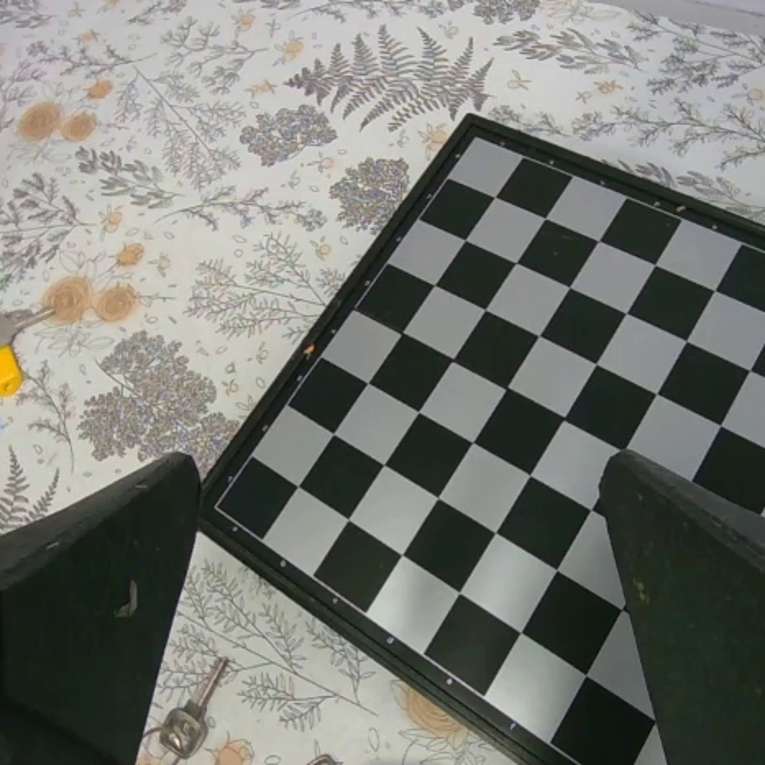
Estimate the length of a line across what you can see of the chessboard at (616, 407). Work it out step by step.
Actual size ≈ 31.3 cm
Edge pixels: (419, 687), (748, 222)
Apparent size = sqrt((748 - 419)^2 + (687 - 222)^2) = 570 px
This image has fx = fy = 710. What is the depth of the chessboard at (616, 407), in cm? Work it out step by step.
Depth = focal length * actual size / apparent size = 710 * 31.3 / 570 = 39.0 cm
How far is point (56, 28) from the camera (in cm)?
61.9
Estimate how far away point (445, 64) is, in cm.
52.1
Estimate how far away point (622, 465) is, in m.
0.139
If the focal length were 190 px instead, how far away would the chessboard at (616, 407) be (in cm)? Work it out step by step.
Depth = focal length * actual size / apparent size = 190 * 31.3 / 570 = 10.4 cm
